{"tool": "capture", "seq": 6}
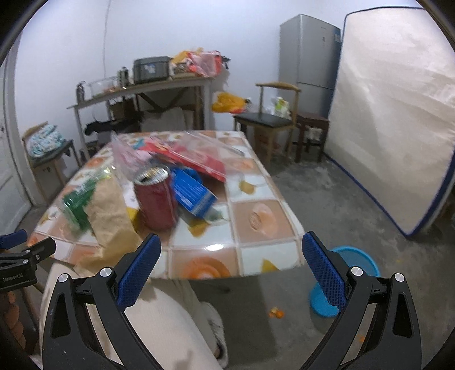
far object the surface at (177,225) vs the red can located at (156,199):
The surface at (177,225).
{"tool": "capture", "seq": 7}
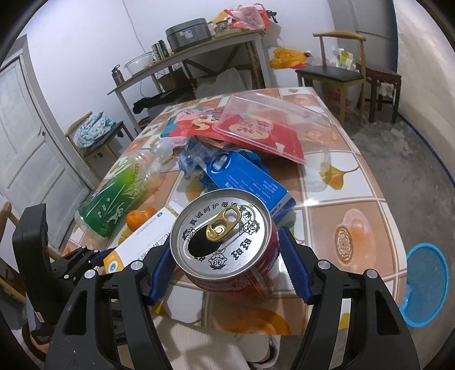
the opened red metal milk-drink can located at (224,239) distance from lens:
3.8 inches.
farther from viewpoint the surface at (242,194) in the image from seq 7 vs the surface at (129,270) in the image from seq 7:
The surface at (242,194) in the image from seq 7.
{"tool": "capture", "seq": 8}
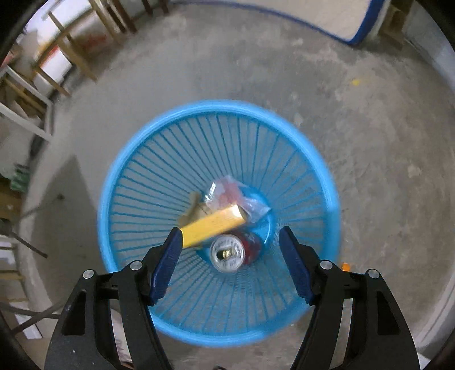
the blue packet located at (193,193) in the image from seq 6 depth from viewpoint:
10.7 inches.
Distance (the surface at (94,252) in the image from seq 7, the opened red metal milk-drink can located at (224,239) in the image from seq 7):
7.6 inches.
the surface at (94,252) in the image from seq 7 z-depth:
6.3 inches.
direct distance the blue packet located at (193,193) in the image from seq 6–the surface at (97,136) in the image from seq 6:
57.7 inches.
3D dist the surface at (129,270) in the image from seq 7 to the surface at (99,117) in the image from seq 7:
71.0 inches.
